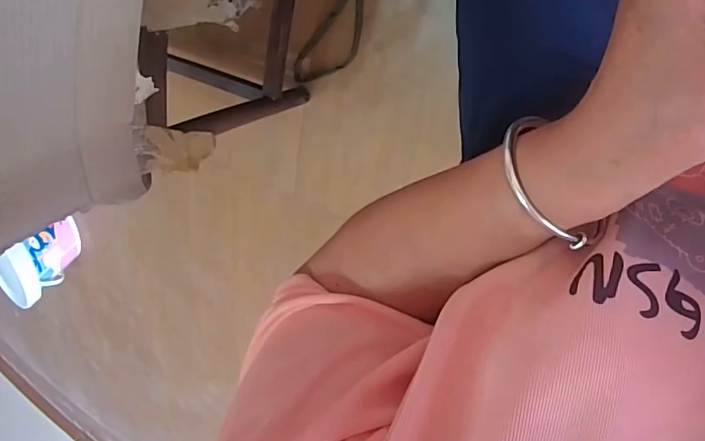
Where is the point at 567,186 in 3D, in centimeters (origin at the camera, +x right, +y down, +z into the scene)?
(7.7, -1.3, 18.1)

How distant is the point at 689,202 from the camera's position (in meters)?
0.218

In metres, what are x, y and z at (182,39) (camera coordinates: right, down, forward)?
(-0.357, -0.345, 0.973)

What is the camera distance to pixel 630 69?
0.149 m

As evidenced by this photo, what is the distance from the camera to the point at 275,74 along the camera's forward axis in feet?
2.699

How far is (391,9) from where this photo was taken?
784 mm

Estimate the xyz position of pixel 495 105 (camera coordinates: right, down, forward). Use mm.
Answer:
(98, -81, 357)

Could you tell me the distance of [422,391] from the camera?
0.599 ft

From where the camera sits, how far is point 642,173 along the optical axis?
16.0 centimetres

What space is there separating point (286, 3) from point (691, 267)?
0.702 metres

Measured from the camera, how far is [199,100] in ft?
3.400

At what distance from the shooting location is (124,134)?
1.249ft

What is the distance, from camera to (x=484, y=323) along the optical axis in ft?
0.639
